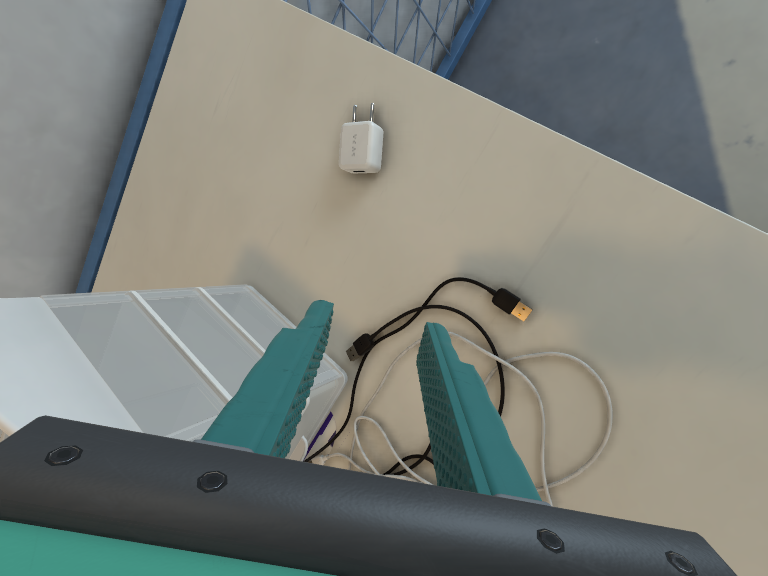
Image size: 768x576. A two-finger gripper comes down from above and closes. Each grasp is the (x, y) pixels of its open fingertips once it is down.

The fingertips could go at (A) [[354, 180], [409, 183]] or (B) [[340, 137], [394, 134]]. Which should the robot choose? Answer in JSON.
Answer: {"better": "B", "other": "finger_hits_object"}

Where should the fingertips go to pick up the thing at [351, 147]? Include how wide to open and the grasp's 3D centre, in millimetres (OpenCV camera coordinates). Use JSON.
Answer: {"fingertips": [[333, 142], [400, 158]], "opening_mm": 77, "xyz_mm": [-18, -132, 375]}

